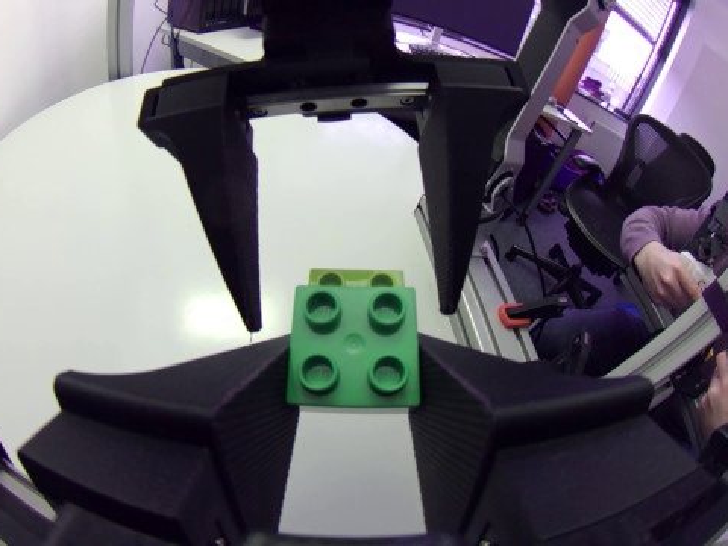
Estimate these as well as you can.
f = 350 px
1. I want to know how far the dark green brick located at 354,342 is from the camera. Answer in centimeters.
It's about 8.8 cm away.
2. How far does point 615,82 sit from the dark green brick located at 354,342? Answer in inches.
Roughly 136.5 in.
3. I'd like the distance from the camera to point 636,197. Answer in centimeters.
117.8 cm or so.
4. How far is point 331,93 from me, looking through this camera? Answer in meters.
Maybe 0.117 m.
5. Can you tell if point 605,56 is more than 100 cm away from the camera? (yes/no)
yes
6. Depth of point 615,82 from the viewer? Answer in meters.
Roughly 2.112 m.
